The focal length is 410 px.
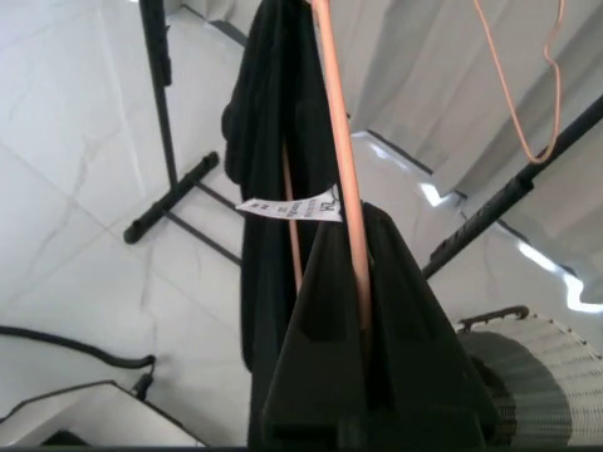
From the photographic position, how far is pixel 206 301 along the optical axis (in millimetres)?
1138

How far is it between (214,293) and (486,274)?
2.952 feet

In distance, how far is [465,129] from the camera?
4.352 ft

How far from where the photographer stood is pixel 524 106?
1.100m

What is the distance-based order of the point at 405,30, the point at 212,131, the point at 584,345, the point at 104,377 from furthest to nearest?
the point at 212,131, the point at 405,30, the point at 104,377, the point at 584,345

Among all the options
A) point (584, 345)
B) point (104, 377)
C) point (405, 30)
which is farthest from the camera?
point (405, 30)

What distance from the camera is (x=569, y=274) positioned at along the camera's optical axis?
140.5 cm

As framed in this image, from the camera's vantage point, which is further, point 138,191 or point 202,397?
point 138,191

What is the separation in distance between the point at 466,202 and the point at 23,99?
1530 millimetres

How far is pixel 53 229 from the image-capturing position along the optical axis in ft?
3.797

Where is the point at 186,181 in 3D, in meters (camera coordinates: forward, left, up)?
(1.278, 0.357, 0.139)

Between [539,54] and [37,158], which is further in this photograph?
[37,158]

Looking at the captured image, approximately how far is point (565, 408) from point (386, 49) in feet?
3.595

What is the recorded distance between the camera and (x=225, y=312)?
113.4cm

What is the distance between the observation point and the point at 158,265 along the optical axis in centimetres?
116.3

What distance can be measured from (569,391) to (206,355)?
0.866 m

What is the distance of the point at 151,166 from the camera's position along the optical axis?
1.318 m

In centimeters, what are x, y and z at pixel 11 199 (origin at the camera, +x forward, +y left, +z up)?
(117.6, 82.2, 7.7)

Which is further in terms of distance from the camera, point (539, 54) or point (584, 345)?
point (539, 54)

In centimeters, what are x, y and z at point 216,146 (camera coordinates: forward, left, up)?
(141.0, 29.1, 27.4)

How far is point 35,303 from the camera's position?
1.053 m

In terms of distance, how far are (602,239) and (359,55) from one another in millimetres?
991

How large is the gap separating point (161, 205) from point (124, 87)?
53.1cm
